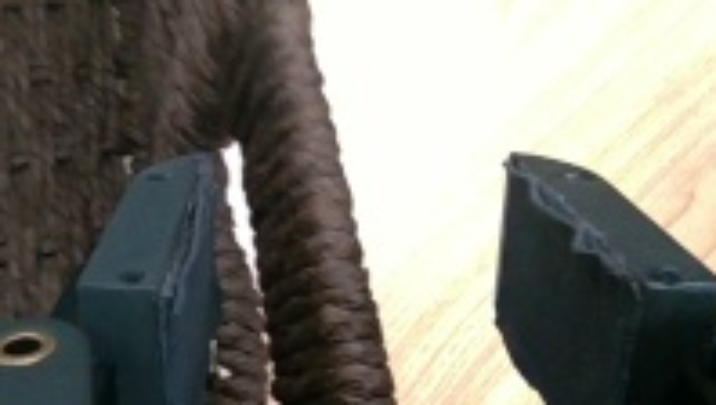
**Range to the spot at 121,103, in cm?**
Estimated at 21.9 centimetres.

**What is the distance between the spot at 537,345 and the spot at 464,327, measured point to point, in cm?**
The distance is about 13.7 centimetres.

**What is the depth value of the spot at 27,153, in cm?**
Somewhere near 20.7 centimetres.

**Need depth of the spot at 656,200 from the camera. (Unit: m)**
Around 0.277 metres.

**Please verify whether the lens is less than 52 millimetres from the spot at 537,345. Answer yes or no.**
no

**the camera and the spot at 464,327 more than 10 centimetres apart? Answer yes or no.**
yes

